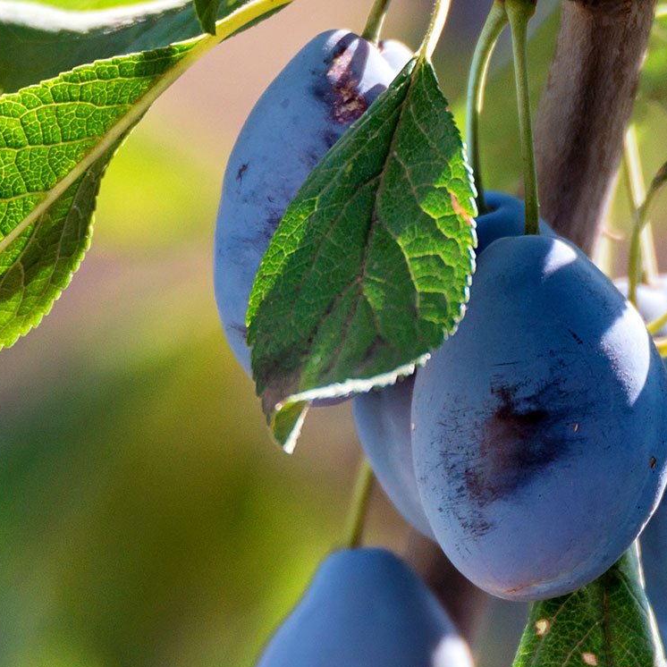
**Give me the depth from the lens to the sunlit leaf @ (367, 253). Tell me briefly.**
Around 20.0 cm.

